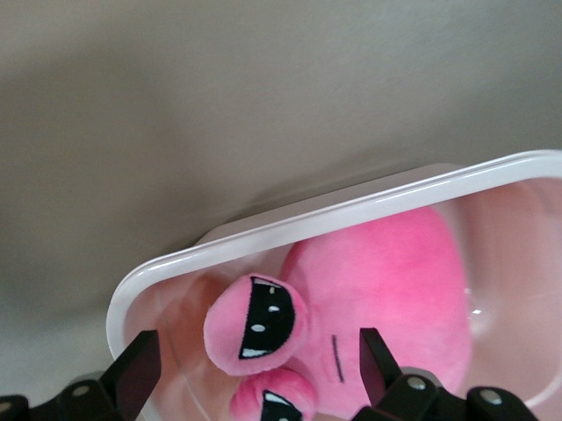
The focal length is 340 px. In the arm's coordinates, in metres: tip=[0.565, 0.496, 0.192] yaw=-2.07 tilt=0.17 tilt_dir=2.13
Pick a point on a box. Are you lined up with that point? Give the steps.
Box: pixel (500, 205)
Where the gripper would land: (285, 223)
Offset right in the image ~ 0.190 m
Offset up in the image ~ 0.026 m
Image right, in the arm's axes = (cos(yaw), sin(yaw)) = (cos(-2.07), sin(-2.07)) = (-0.479, -0.878)
Image up, in the arm's axes = (-sin(yaw), cos(yaw)) = (0.878, -0.479)
Move = offset right * image right + offset up * image up = 0.190 * (-0.479, -0.878) + 0.026 * (0.878, -0.479) = (-0.068, -0.179) m
Goal = tip + move = (0.565, 0.496) + (-0.068, -0.179) = (0.497, 0.317) m
Length of the move = sqrt((-0.068)**2 + (-0.179)**2) = 0.191 m
Lined up (within 0.02 m)? 0.191 >= 0.02, so no
